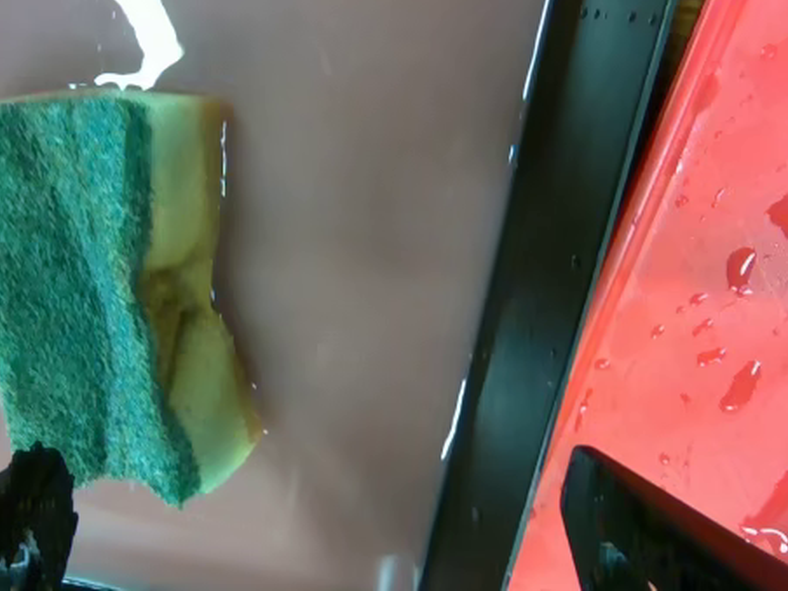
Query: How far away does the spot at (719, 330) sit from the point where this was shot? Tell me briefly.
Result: I'd estimate 0.139 m.
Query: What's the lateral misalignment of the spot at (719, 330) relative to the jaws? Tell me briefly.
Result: That's 0.100 m to the right.
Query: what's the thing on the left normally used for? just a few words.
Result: scrubbing and washing dishes
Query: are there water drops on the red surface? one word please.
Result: yes
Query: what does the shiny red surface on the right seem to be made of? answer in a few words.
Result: smooth plastic
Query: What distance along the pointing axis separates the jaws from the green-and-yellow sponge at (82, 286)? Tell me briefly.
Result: The green-and-yellow sponge at (82, 286) is 0.041 m ahead.
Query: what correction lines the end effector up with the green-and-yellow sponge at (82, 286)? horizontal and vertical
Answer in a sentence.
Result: Move the gripper 0.051 m to the left and 0.016 m up.
